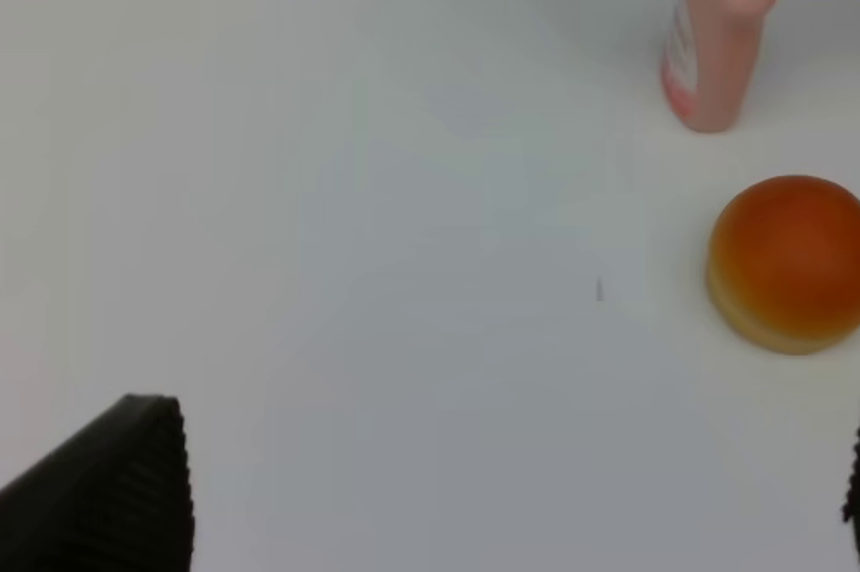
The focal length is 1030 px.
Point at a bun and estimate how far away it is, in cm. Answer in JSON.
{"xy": [796, 249], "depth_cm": 38.6}
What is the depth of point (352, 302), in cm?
42.8
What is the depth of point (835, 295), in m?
0.384
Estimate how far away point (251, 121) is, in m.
0.481
